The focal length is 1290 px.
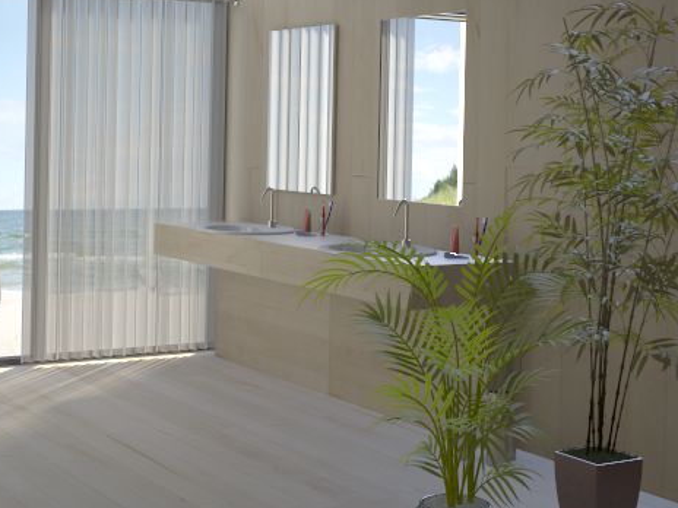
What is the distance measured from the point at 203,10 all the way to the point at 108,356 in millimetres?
2031

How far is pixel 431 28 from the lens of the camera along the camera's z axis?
19.3 ft

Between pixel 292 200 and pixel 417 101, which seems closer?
pixel 417 101

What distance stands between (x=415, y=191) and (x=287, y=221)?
117 centimetres

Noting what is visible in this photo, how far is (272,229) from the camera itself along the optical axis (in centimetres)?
676

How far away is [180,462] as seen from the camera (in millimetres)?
5111

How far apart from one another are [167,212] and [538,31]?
2784 mm

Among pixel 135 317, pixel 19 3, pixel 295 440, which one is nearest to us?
pixel 295 440

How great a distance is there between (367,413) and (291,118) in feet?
5.61

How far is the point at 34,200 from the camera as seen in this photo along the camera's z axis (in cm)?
684

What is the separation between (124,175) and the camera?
7123mm

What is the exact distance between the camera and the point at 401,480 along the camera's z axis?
494cm

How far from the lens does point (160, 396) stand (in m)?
6.32

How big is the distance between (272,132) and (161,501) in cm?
293

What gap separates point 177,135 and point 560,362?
2.94 meters

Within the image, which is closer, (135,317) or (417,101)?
(417,101)

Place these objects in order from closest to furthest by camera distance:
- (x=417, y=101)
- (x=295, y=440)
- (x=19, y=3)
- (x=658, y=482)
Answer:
(x=658, y=482)
(x=295, y=440)
(x=417, y=101)
(x=19, y=3)

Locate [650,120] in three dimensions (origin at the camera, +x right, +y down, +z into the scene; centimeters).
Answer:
(95, -41, 397)

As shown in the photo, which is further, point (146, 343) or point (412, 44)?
point (146, 343)

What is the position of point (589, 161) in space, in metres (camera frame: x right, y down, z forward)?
(0.97, -0.36, 5.06)

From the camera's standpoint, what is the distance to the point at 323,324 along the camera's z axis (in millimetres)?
6470

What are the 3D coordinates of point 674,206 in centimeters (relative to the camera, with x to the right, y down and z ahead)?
(101, -15, 396)

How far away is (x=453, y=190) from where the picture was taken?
578cm
